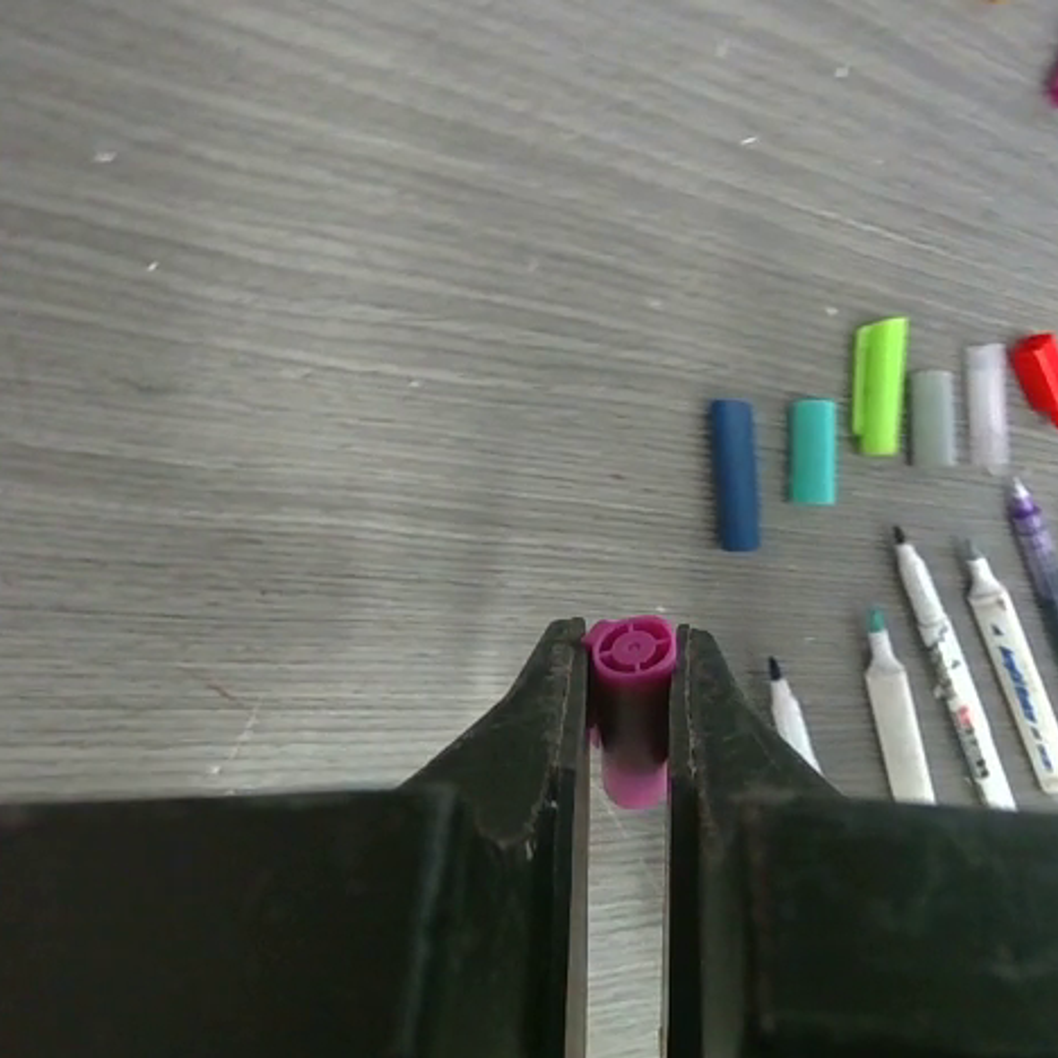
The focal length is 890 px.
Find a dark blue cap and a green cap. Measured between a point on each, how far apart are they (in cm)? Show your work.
Dark blue cap: pixel (733, 417), depth: about 23.9 cm
Green cap: pixel (878, 378), depth: about 26.5 cm
Difference across the image: about 4.9 cm
Depth difference = 26.5 - 23.9 = 2.6 cm
Straight-line distance = sqrt(difference across the image^2 + depth difference^2) = sqrt(4.9^2 + 2.6^2) = 5.5 cm
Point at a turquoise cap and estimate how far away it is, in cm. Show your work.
Pixel: (812, 417)
Edges: (813, 399), (813, 503)
Size in pixels = 503 - 399 = 104 px
Real size: about 3.0 cm
Depth = focal length * real size / size in pixels = 890 * 3.0 / 104 = 25.7 cm
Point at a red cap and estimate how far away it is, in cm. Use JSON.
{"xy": [1045, 374], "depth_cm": 29.8}
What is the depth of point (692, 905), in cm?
6.6
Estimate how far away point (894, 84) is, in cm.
27.2
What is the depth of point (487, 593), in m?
0.219
